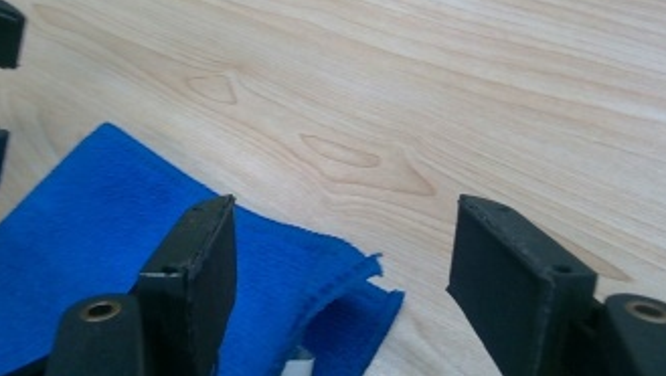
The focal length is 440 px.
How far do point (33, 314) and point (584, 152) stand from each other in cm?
21.9

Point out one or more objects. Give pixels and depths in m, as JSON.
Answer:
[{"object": "towel", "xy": [84, 251], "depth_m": 0.158}]

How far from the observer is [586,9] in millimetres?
228

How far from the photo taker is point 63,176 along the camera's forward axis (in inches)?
6.40

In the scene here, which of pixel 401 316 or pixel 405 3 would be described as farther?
pixel 405 3

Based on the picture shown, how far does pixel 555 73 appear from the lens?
0.21 m

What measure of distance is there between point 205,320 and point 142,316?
12 mm

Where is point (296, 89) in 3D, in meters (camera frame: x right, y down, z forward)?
(-0.017, -0.046, 0.208)

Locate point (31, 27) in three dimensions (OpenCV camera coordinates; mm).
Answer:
(-172, -92, 243)

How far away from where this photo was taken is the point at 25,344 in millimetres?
142

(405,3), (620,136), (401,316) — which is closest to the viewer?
(401,316)

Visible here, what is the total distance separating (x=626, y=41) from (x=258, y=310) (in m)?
0.21

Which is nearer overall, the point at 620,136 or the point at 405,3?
the point at 620,136

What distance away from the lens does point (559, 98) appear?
0.20 m

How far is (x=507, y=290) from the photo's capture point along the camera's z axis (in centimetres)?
7.7

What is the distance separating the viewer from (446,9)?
233 mm

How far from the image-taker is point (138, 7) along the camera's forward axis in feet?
0.81
